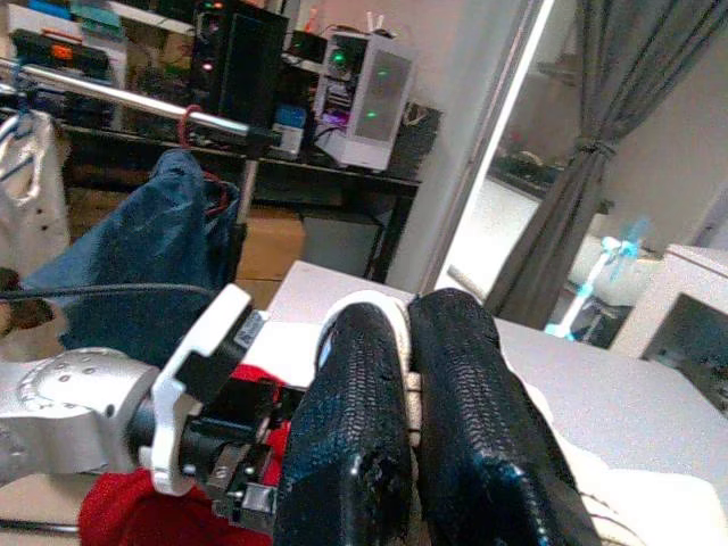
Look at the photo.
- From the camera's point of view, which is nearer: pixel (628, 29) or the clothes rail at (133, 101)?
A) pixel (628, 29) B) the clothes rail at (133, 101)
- B
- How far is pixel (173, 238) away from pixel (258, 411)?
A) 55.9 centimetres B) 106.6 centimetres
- A
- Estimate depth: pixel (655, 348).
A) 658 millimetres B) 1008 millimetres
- B
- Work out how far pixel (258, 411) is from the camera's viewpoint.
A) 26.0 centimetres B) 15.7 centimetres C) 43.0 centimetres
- A
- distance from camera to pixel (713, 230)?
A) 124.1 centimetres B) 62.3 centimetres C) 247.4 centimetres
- A
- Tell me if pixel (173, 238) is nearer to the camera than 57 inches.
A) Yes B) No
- A
